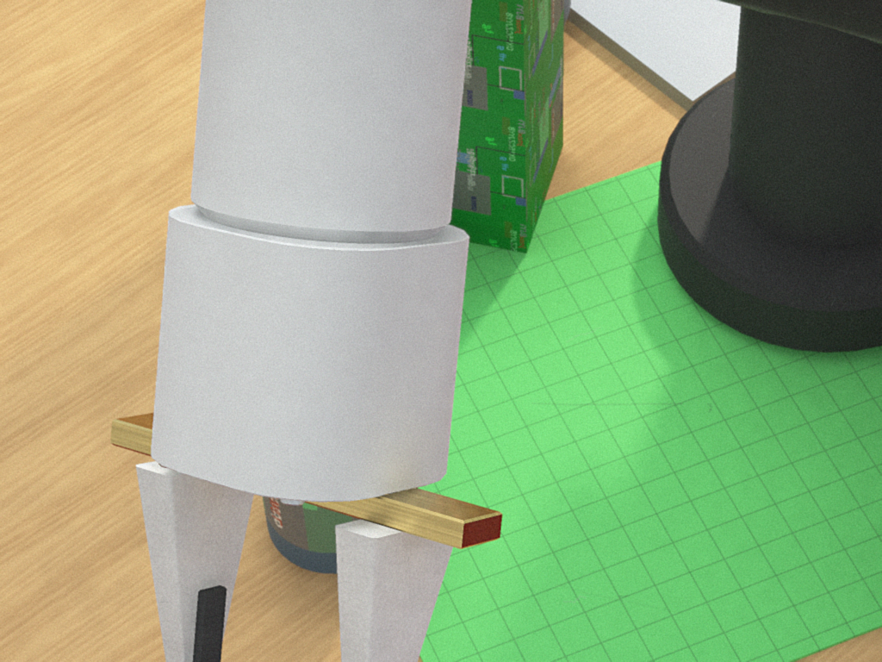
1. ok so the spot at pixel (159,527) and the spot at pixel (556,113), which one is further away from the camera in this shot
spot at pixel (556,113)
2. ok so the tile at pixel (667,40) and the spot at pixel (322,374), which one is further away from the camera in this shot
tile at pixel (667,40)
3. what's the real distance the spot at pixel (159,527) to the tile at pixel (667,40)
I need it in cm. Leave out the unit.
65.5
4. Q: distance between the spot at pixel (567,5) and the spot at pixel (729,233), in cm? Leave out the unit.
15.0
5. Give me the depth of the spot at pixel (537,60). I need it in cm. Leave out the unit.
105.1
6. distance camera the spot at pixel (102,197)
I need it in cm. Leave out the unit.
114.8
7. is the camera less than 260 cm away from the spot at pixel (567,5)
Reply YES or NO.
YES
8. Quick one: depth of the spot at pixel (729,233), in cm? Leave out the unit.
107.6
